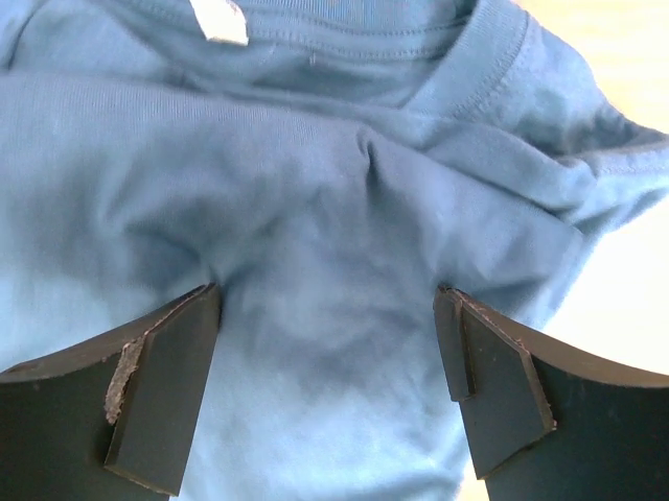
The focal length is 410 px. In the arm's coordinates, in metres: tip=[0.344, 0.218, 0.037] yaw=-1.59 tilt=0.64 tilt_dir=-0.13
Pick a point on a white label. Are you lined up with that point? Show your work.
White label: at (222, 20)
Spot straight below the gripper: (328, 299)
Error right in the picture: about -0.035 m
Error up in the picture: about 0.096 m
Picture right, in the arm's axes = (cos(yaw), sin(yaw)) = (cos(-1.59), sin(-1.59)) = (-0.019, -1.000)
Picture up, in the arm's axes = (-sin(yaw), cos(yaw)) = (1.000, -0.019)
Move = error right * picture right + error up * picture up = -0.035 * (-0.019, -1.000) + 0.096 * (1.000, -0.019) = (0.097, 0.033) m
New position = tip + move = (0.344, 0.218) + (0.097, 0.033) = (0.441, 0.251) m
Distance to move = sqrt(0.097^2 + 0.033^2) = 0.102 m
Lined up (within 0.02 m)? 0.102 >= 0.02, so no
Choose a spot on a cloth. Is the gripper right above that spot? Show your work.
Cloth: at (351, 162)
Spot straight below the gripper: (328, 299)
Error right in the picture: about 0.008 m
Error up in the picture: about 0.049 m
Picture right, in the arm's axes = (cos(yaw), sin(yaw)) = (cos(-1.59), sin(-1.59)) = (-0.019, -1.000)
Picture up, in the arm's axes = (-sin(yaw), cos(yaw)) = (1.000, -0.019)
Move = error right * picture right + error up * picture up = 0.008 * (-0.019, -1.000) + 0.049 * (1.000, -0.019) = (0.049, -0.009) m
New position = tip + move = (0.344, 0.218) + (0.049, -0.009) = (0.393, 0.209) m
Distance to move = sqrt(0.049^2 + (-0.009)^2) = 0.050 m
Lined up (within 0.02 m)? 0.050 >= 0.02, so no
